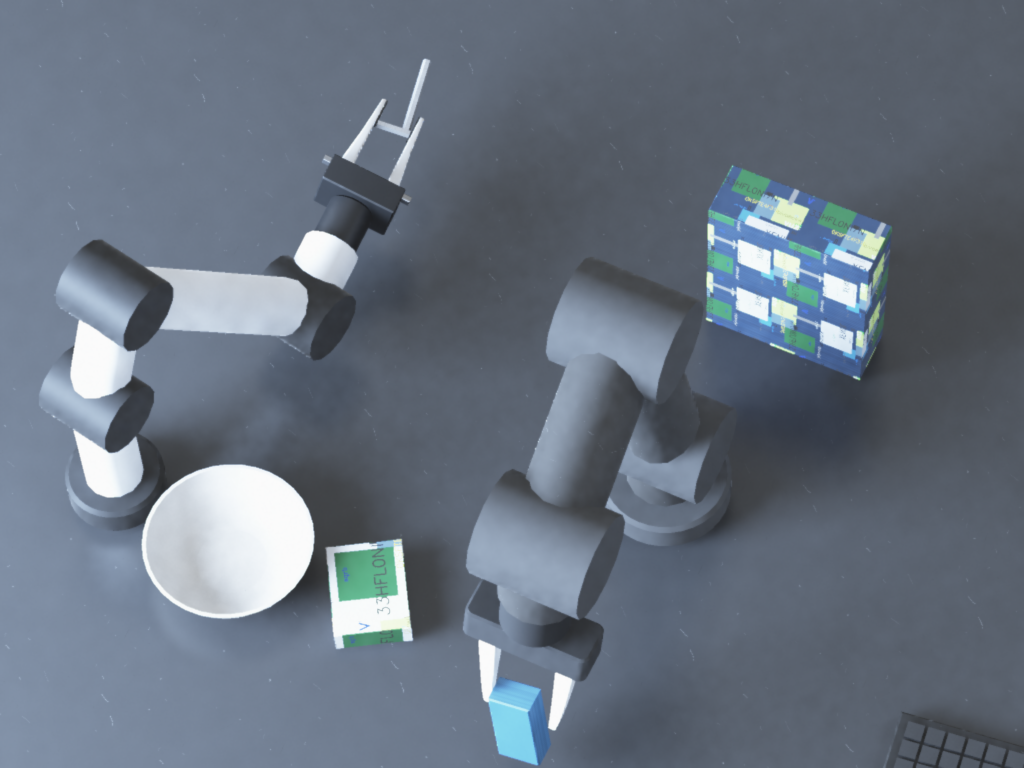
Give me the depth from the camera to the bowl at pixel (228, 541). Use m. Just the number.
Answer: 3.98
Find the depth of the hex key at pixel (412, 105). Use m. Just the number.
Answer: 4.11
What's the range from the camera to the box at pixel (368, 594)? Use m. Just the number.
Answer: 3.92
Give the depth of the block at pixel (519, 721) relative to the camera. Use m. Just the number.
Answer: 3.77
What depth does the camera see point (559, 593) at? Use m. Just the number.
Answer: 3.52
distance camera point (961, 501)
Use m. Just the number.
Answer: 3.98
